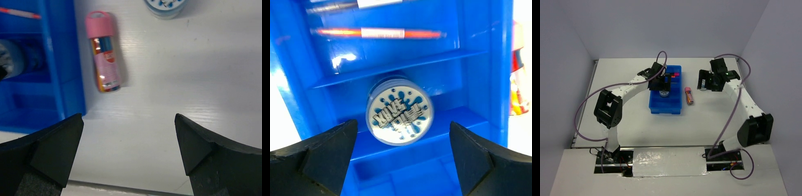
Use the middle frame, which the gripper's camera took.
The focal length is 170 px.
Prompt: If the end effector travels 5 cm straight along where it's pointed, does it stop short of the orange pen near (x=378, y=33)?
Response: yes

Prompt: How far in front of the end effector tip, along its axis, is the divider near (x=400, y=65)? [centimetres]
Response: 7.2 cm

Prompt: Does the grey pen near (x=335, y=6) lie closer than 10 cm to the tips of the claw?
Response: no

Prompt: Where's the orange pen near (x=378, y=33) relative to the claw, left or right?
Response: left

